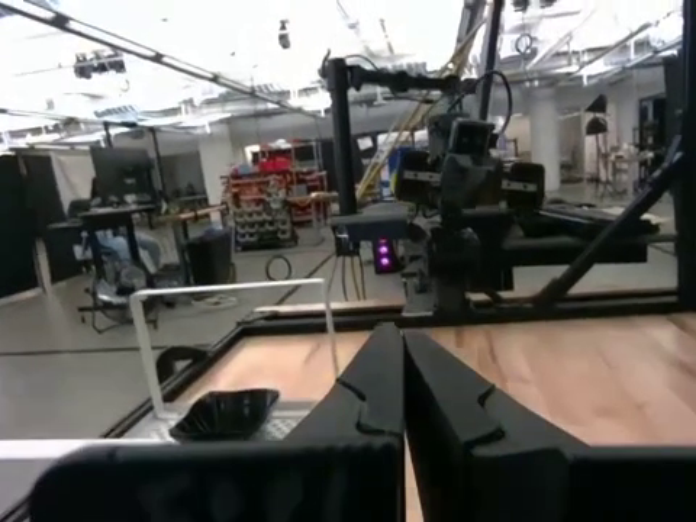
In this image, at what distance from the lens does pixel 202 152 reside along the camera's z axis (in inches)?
187.94

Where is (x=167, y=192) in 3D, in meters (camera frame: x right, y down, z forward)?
(-1.750, -0.669, 4.613)

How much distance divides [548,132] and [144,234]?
3.455m

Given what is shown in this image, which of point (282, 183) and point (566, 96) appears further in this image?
point (282, 183)

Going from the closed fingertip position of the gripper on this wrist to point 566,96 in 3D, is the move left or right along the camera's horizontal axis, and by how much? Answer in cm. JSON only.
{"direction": "right", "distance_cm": 186.8}

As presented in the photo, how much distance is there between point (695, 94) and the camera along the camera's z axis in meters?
0.587

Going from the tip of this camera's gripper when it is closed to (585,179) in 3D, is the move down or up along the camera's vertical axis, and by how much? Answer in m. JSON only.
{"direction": "up", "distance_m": 0.710}

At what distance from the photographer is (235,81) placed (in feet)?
14.713

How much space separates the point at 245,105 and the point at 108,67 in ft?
4.240

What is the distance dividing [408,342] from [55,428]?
101.51 inches

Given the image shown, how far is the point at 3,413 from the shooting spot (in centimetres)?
236.4

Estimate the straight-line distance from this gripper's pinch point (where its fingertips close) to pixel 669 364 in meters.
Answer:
0.541

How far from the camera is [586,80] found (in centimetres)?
391.9

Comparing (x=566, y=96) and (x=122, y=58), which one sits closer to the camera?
(x=566, y=96)

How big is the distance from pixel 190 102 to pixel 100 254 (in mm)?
1824

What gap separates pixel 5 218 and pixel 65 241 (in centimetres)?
46.2

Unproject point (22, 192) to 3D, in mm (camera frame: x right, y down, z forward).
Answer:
(-2574, -545, 3769)

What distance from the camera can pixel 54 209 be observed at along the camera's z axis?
3.984 m

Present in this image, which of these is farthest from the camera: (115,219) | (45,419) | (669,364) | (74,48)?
(74,48)

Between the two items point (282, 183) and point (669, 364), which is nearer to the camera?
point (669, 364)

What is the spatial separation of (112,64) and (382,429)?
17.241 feet

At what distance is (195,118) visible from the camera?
184.86 inches

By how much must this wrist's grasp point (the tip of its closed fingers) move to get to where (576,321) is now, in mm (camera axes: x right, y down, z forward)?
(306, 64, 534)

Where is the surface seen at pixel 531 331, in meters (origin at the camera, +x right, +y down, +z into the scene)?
(0.251, 0.096, 0.630)

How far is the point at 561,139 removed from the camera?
12.820 feet

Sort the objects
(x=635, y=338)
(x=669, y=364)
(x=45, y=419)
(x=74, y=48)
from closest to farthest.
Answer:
1. (x=669, y=364)
2. (x=635, y=338)
3. (x=45, y=419)
4. (x=74, y=48)

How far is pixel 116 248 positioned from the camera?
12.173 ft
